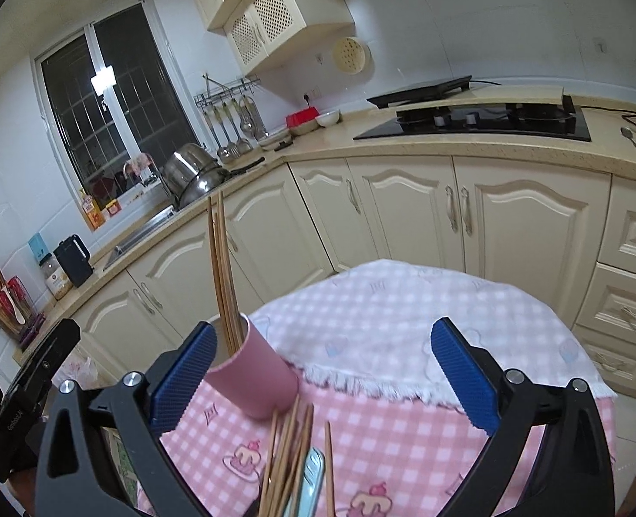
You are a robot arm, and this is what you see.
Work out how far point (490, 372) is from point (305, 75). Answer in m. 1.844 meters
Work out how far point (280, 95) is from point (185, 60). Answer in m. 0.712 meters
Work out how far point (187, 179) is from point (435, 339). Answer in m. 1.310 meters
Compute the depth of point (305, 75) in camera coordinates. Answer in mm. 1447 millimeters
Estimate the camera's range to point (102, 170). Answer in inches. 46.0 inches
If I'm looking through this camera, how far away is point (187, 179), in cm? 114.9 centimeters
